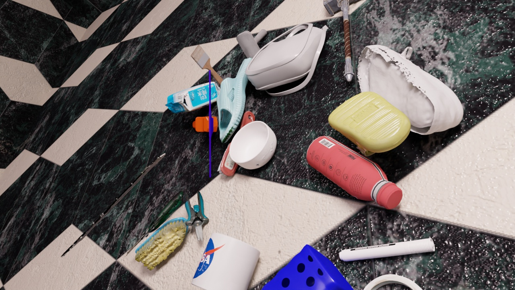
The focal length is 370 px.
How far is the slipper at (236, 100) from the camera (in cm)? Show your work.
Edge pixels: (250, 57), (222, 142)
Physical span across the view ≈ 22.1 cm
Span in the image = √((250 − 222)² + (142 − 57)²) = 89 px
Depth = focal length × physical span / span in the image = 370 × 22.1 / 89 = 91.9 cm
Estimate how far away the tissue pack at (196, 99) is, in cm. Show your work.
Edge pixels: (166, 107), (220, 88)
Physical span across the view ≈ 15.5 cm
Span in the image = √((220 − 166)² + (107 − 88)²) = 57 px
Depth = focal length × physical span / span in the image = 370 × 15.5 / 57 = 100.6 cm
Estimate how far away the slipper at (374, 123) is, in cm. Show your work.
Edge pixels: (345, 100), (398, 145)
Physical span across the view ≈ 11.3 cm
Span in the image = √((398 − 345)² + (145 − 100)²) = 70 px
Depth = focal length × physical span / span in the image = 370 × 11.3 / 70 = 59.7 cm
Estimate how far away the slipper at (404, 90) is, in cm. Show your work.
Edge pixels: (362, 50), (457, 124)
Physical span across the view ≈ 20.2 cm
Span in the image = √((457 − 362)² + (124 − 50)²) = 120 px
Depth = focal length × physical span / span in the image = 370 × 20.2 / 120 = 62.3 cm
